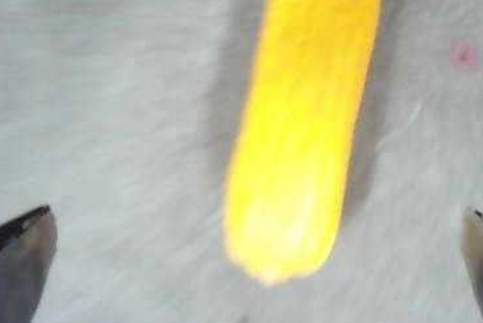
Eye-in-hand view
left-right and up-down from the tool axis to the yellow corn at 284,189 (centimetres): 0.5 right; 2.4 down
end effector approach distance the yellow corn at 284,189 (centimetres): 5.9
